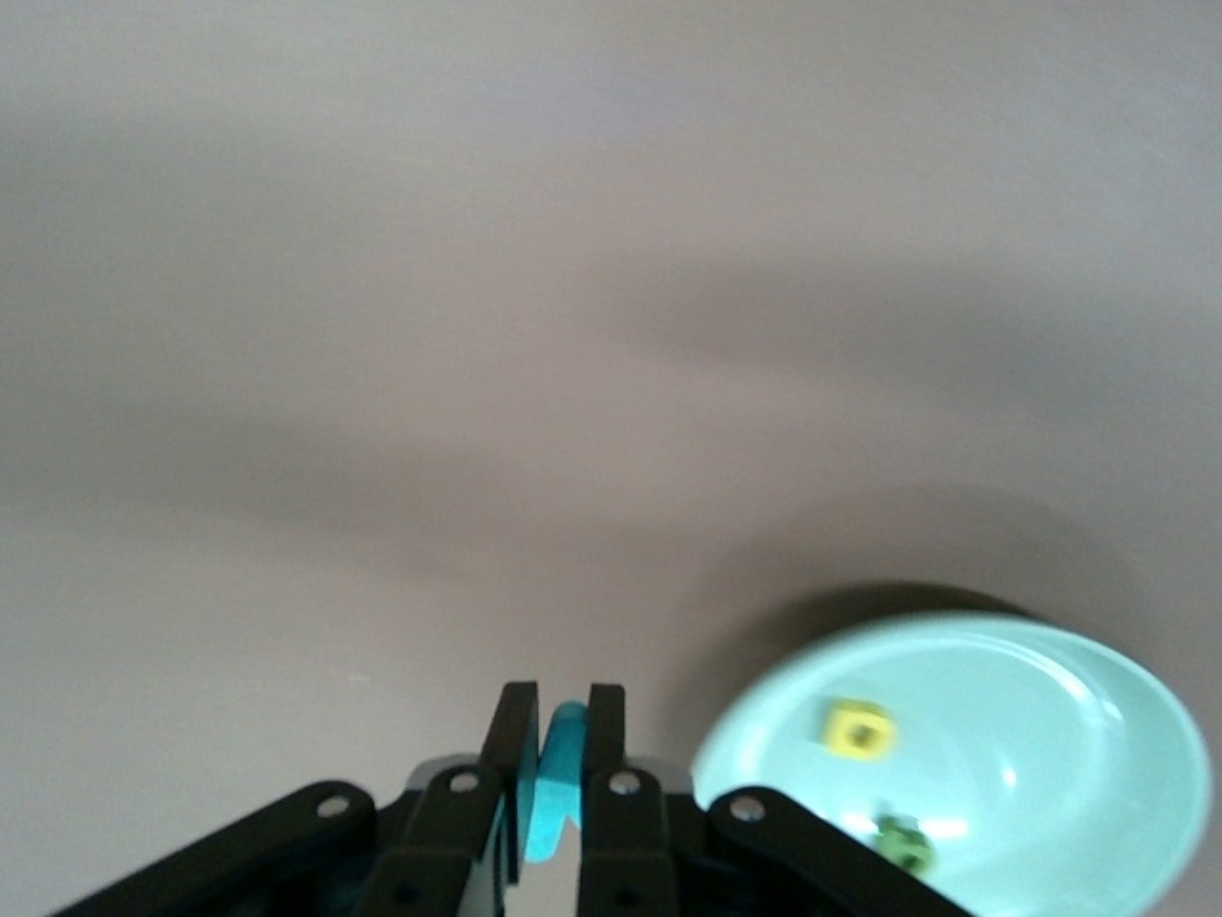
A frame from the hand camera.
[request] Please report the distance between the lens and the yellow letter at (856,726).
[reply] About 29.6 cm.
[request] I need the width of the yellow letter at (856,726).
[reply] About 2.8 cm.
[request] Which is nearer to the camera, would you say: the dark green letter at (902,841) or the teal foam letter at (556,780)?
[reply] The teal foam letter.
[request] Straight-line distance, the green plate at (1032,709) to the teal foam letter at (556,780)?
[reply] About 22.7 cm.
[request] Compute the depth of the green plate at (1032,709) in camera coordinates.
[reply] About 28.8 cm.
